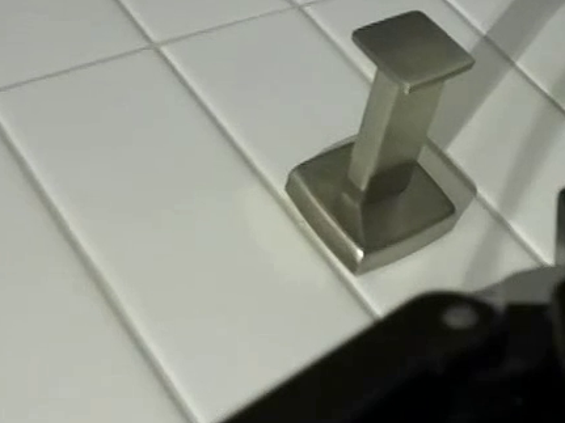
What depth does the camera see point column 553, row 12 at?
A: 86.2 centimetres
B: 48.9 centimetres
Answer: B: 48.9 centimetres
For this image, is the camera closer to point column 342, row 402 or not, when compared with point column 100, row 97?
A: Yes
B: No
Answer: A: Yes
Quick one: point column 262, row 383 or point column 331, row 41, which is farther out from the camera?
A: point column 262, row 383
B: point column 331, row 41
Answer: B: point column 331, row 41
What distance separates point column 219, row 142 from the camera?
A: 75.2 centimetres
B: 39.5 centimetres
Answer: B: 39.5 centimetres
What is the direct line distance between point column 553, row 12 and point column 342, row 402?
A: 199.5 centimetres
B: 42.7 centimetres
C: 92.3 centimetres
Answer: B: 42.7 centimetres
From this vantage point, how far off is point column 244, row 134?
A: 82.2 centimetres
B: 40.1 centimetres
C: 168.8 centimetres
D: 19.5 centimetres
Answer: B: 40.1 centimetres
